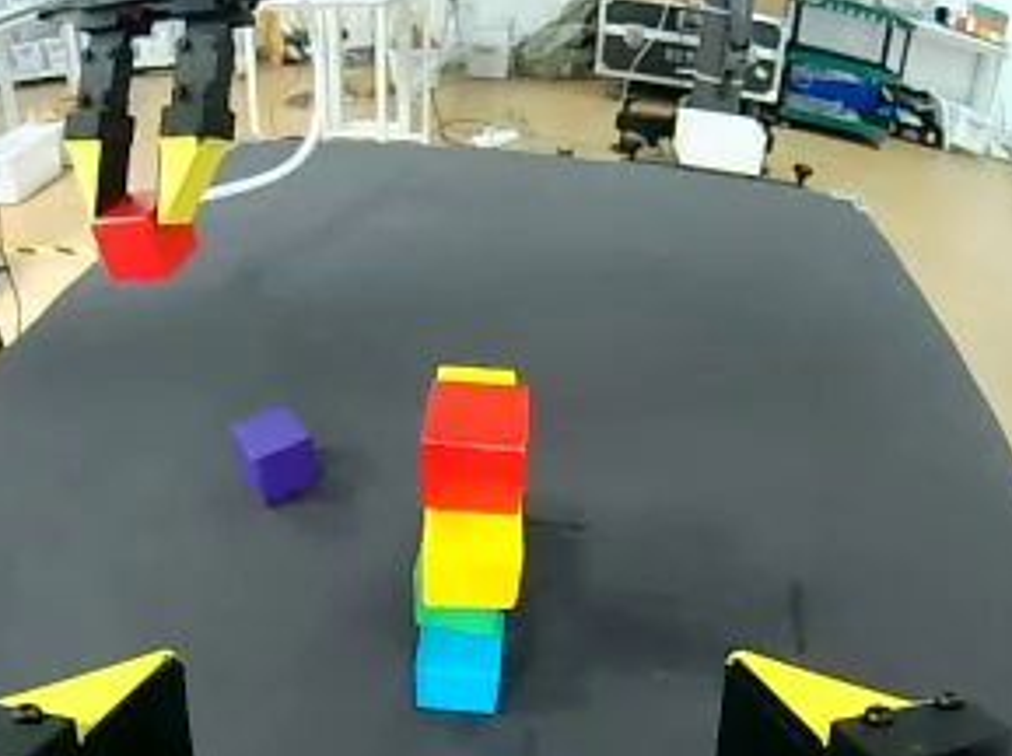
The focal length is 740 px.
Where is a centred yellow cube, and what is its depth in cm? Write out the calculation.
Position in the image: (470, 551)
Edges: (420, 557), (518, 563)
Apparent span = √((518 - 420)² + (563 - 557)²) = 98 px
True span ≈ 3.0 cm
Depth = focal length × true span / apparent span = 740 × 3.0 / 98 = 22.7 cm
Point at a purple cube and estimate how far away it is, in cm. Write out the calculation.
Position in the image: (274, 449)
Edges: (261, 413), (293, 494)
Apparent span = √((293 - 261)² + (494 - 413)²) = 87 px
True span ≈ 4.2 cm
Depth = focal length × true span / apparent span = 740 × 4.2 / 87 = 35.7 cm
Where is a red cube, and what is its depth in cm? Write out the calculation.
Position in the image: (477, 421)
Edges: (470, 508), (480, 383)
Apparent span = √((480 - 470)² + (508 - 383)²) = 125 px
True span ≈ 3.9 cm
Depth = focal length × true span / apparent span = 740 × 3.9 / 125 = 23.1 cm
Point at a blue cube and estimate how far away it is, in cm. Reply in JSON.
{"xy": [453, 673], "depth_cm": 25.6}
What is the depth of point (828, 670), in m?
0.278
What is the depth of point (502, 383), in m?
0.233
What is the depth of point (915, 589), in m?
0.310
